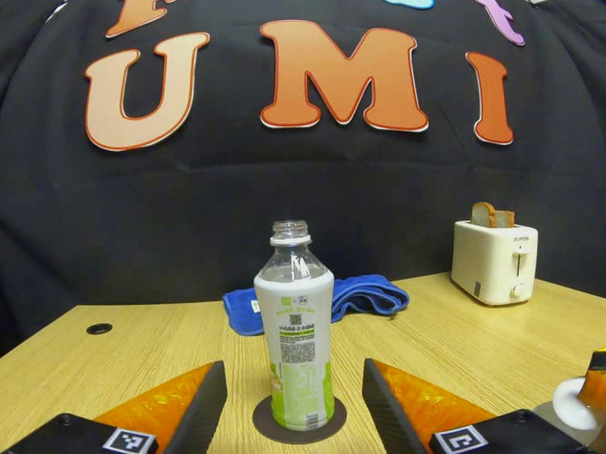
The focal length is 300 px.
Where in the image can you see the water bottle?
(295, 330)

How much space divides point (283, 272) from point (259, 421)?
180 millimetres

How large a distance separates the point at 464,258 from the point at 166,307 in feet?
2.07

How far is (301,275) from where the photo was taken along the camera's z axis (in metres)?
0.18

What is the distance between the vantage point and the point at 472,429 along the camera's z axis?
6.0 cm

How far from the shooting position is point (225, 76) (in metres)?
0.49

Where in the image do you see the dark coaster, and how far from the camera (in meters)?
(301, 437), 0.192 meters

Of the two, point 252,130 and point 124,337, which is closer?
point 124,337

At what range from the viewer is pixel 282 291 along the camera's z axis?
0.17 m

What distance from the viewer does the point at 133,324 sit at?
1.408ft

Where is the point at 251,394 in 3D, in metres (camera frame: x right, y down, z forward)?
(-0.055, 0.206, 0.263)

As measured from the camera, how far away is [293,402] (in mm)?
192

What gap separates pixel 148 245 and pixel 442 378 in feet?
1.82

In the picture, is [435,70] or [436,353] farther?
[435,70]

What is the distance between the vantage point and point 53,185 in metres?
0.46

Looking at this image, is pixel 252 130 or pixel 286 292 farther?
pixel 252 130

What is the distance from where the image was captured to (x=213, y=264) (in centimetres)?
55.7

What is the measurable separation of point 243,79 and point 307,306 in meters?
0.52

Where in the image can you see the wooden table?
[145, 348]

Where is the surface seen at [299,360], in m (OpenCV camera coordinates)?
(-0.002, 0.105, 0.183)
